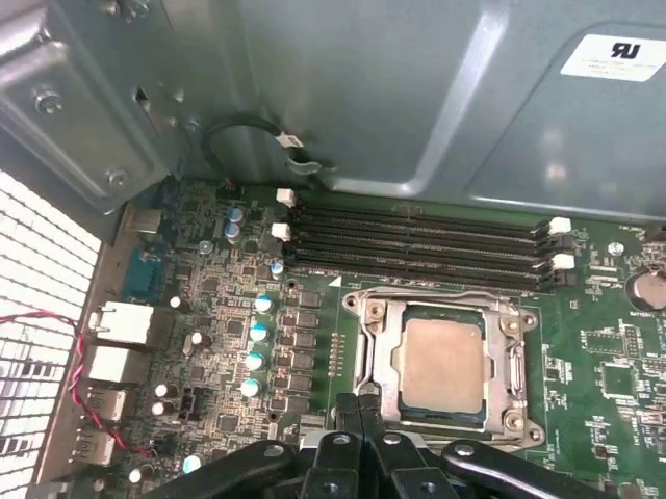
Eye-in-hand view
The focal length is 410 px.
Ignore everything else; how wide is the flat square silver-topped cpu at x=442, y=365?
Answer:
around 4.2 centimeters
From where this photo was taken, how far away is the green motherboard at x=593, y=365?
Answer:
around 21.0 centimeters
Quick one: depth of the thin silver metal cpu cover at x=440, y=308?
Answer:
around 21.6 centimeters
